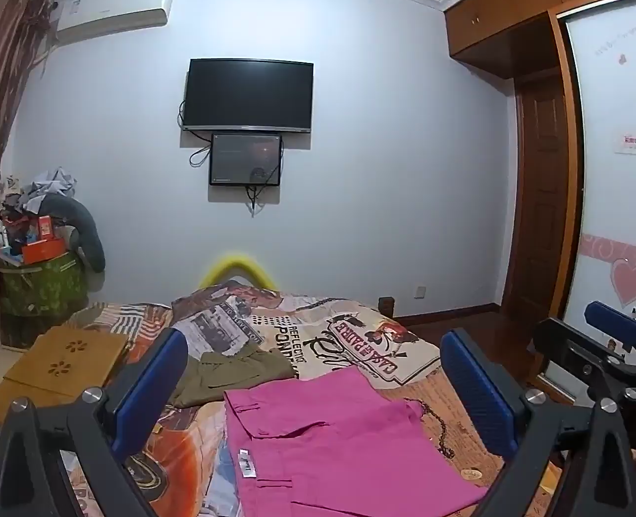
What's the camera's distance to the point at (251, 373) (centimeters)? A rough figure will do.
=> 64 centimeters
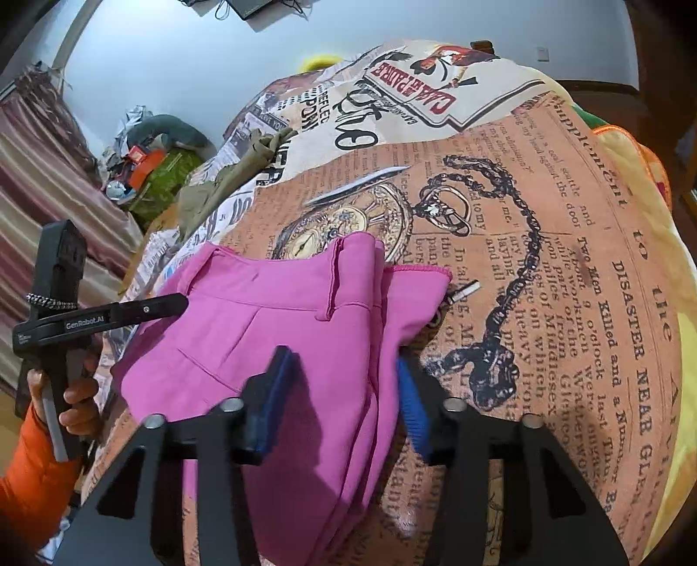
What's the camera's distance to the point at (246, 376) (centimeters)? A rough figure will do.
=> 13 centimeters
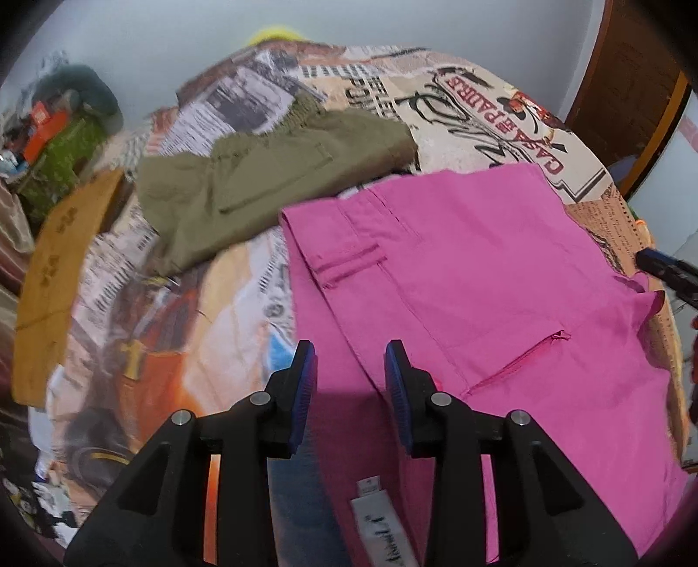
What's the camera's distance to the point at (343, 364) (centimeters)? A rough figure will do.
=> 14 centimeters
